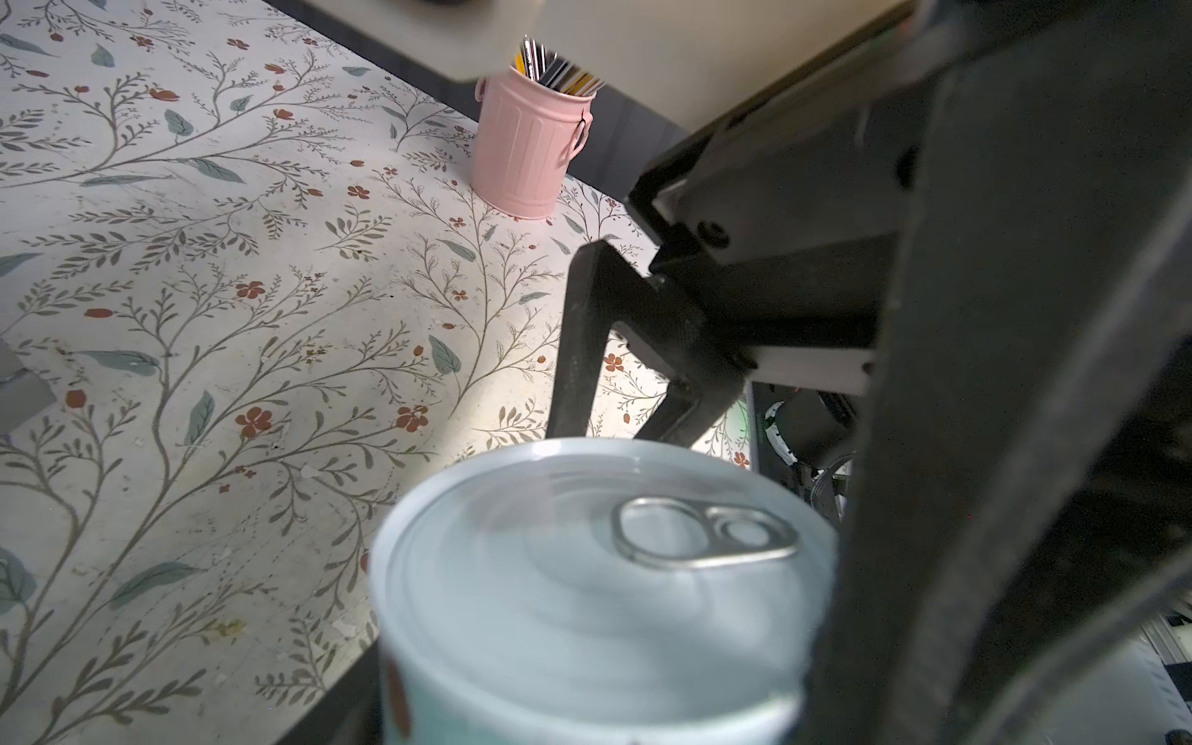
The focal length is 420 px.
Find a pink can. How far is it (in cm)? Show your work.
Pixel: (536, 122)
Endpoints: (500, 210), (540, 85)
Apparent size = √((540 − 500)² + (210 − 85)²) = 131 px
Actual size ≈ 11.0 cm
Depth = focal length × actual size / apparent size = 420 × 11.0 / 131 = 35.3 cm
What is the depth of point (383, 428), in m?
0.244
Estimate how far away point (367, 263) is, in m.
0.309
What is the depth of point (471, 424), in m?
0.268
